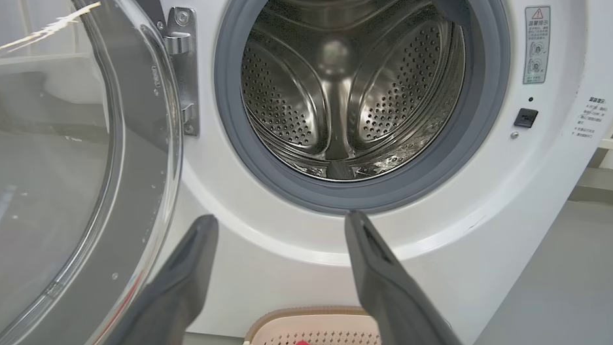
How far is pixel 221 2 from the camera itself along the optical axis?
0.987ft

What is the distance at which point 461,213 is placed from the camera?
426 millimetres

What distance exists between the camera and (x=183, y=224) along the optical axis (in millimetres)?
402

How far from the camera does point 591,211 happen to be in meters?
1.121

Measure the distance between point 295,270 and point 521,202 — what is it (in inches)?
11.86

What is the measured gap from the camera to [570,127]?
1.159 ft

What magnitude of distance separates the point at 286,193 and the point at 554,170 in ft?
1.043

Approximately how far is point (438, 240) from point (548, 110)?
0.658ft

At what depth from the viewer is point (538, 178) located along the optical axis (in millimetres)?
384

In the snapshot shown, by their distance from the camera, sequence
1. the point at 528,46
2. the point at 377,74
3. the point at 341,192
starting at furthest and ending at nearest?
1. the point at 377,74
2. the point at 341,192
3. the point at 528,46

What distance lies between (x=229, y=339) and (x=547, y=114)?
567 mm

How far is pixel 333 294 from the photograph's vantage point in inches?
18.88

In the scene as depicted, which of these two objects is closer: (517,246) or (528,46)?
(528,46)

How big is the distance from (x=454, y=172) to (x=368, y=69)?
0.310m

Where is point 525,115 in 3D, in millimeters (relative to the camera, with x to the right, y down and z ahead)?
(245, -64, 363)

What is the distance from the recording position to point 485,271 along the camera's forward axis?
45.8cm

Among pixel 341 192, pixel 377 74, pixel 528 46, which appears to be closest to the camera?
pixel 528 46

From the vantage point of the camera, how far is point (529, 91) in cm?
35.1

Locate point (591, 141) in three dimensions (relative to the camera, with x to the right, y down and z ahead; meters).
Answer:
(0.321, -0.035, 0.363)

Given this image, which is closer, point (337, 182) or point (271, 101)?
point (337, 182)

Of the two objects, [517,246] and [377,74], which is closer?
[517,246]

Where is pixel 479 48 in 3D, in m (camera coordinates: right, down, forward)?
(0.183, -0.130, 0.338)

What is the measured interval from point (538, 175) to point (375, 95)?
0.335 m
